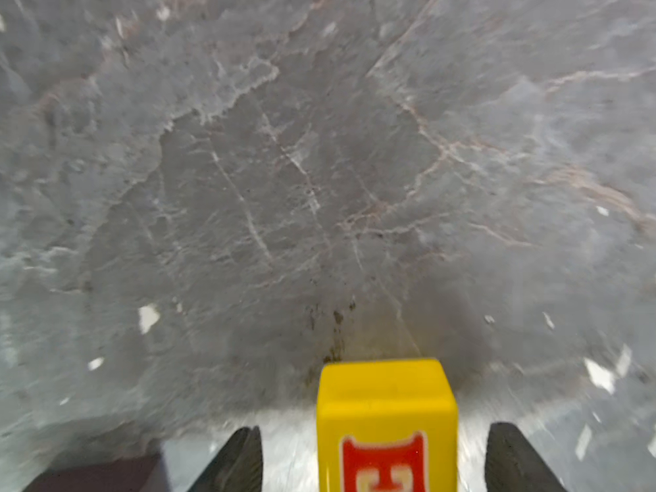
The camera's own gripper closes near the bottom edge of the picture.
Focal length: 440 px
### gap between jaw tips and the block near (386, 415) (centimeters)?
I estimate 1.5 cm.

